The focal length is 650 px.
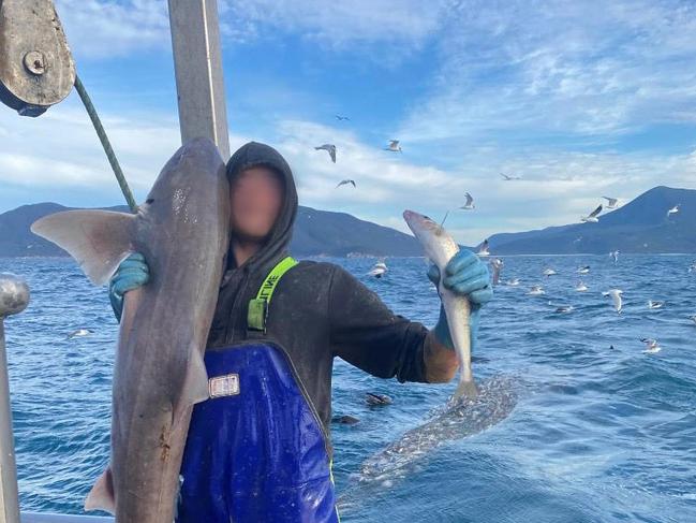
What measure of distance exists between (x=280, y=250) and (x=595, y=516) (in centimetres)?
619

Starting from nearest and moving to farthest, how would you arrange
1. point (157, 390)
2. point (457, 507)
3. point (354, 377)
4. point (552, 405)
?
point (157, 390) < point (457, 507) < point (552, 405) < point (354, 377)

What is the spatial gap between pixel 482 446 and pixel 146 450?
329 inches

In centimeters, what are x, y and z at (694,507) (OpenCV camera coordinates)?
(432, 306, 809)

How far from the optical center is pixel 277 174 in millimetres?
3328

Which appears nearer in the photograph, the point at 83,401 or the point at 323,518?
the point at 323,518

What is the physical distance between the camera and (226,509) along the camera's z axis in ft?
9.39

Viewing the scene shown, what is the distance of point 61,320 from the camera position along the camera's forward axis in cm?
3031

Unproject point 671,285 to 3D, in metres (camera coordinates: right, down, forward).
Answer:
(26.75, 1.95, 53.63)

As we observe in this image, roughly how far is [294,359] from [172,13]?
2119 mm

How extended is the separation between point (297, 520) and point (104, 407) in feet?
39.2

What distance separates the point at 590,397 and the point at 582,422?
220cm

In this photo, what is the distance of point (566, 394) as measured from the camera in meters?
14.2

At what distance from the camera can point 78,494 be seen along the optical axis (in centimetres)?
897

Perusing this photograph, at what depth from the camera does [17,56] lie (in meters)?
2.66

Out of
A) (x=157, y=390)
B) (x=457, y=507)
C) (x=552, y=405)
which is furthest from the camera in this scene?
(x=552, y=405)

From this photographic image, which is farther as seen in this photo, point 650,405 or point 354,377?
point 354,377

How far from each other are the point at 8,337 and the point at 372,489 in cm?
1921

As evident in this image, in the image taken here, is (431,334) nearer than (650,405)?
Yes

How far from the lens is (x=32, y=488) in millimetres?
9191

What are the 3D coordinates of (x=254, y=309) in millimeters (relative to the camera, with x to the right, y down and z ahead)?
(-438, 227, 3053)

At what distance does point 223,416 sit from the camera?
2.91 meters

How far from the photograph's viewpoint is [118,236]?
10.3 feet
